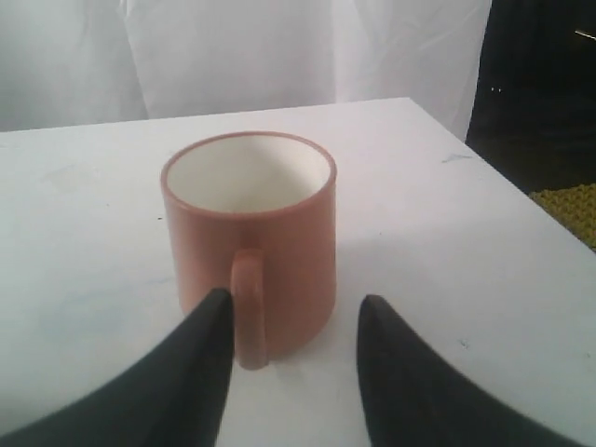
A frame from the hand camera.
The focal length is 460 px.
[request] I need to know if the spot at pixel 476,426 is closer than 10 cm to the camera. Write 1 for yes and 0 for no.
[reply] 1
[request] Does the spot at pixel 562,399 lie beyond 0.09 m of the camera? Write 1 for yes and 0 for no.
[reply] 1
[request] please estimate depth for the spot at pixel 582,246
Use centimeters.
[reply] From where the picture was taken, the spot at pixel 582,246 is about 30.7 cm away.
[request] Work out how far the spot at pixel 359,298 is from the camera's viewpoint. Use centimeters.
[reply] Along the camera's viewing axis, the spot at pixel 359,298 is 26.9 cm out.
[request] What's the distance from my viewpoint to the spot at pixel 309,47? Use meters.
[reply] From the viewpoint of this photo, the spot at pixel 309,47 is 0.582 m away.
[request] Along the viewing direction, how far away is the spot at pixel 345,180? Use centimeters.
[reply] The camera is separated from the spot at pixel 345,180 by 38.5 cm.
